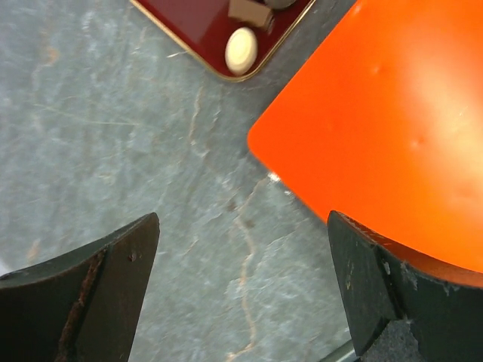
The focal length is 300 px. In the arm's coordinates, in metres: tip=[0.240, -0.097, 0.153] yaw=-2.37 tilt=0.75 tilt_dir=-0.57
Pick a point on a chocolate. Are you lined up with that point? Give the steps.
Chocolate: pixel (252, 13)
Where the gripper would land, going straight down: (274, 178)
Offset right in the picture ≈ -0.018 m
Offset up in the picture ≈ 0.143 m
Picture right, in the arm's axes = (cos(yaw), sin(yaw)) = (cos(-2.37), sin(-2.37)) = (-0.717, -0.697)
Picture up, in the arm's axes = (-sin(yaw), cos(yaw)) = (0.697, -0.717)
Move = offset right × picture right + offset up × picture up = -0.018 × (-0.717, -0.697) + 0.143 × (0.697, -0.717) = (0.113, -0.090) m
Target = tip + move = (0.240, -0.097) + (0.113, -0.090) = (0.353, -0.187) m
Length of the move = √(0.113² + (-0.090)²) = 0.144 m
Lined up (within 0.02 m)? 0.144 ≥ 0.02, so no
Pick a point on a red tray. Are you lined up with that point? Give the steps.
Red tray: pixel (200, 26)
Where the gripper would land, going straight down: (274, 178)
Offset right in the picture ≈ -0.070 m
Offset up in the picture ≈ 0.143 m
Picture right, in the arm's axes = (cos(yaw), sin(yaw)) = (cos(-2.37), sin(-2.37)) = (-0.717, -0.697)
Picture up, in the arm's axes = (-sin(yaw), cos(yaw)) = (0.697, -0.717)
Move = offset right × picture right + offset up × picture up = -0.070 × (-0.717, -0.697) + 0.143 × (0.697, -0.717) = (0.150, -0.054) m
Target = tip + move = (0.240, -0.097) + (0.150, -0.054) = (0.390, -0.151) m
Length of the move = √(0.150² + (-0.054)²) = 0.159 m
Lined up (within 0.02 m)? 0.159 ≥ 0.02, so no
